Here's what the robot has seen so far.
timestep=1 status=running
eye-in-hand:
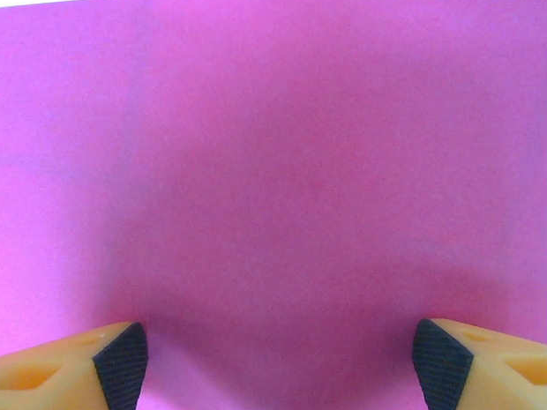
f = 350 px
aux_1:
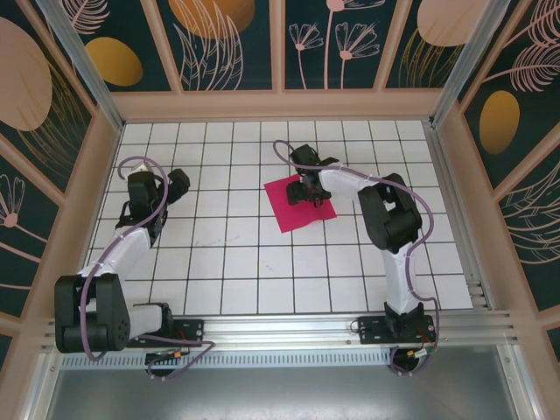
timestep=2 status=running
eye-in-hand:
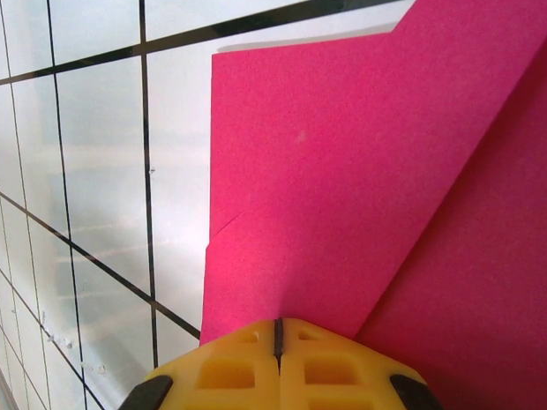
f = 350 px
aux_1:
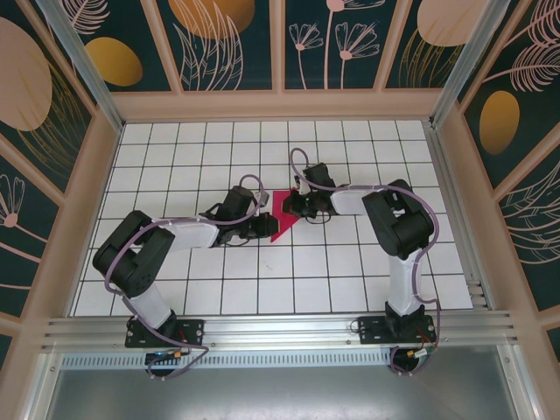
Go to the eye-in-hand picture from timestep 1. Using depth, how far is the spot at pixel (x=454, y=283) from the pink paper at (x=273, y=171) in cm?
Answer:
5.9 centimetres
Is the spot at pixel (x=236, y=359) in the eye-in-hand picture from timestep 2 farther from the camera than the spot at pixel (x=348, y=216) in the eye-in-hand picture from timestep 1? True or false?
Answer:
false
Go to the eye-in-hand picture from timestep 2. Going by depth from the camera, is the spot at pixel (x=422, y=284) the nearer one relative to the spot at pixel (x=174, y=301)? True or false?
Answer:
true
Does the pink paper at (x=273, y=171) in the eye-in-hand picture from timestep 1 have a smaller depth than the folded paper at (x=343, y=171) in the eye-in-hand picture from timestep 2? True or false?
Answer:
false
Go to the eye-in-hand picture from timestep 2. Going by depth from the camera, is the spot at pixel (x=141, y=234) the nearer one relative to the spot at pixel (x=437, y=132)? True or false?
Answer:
false
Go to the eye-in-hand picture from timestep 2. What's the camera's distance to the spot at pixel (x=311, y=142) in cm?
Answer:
7.8 centimetres
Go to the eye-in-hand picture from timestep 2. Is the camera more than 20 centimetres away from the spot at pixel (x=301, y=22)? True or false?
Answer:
false
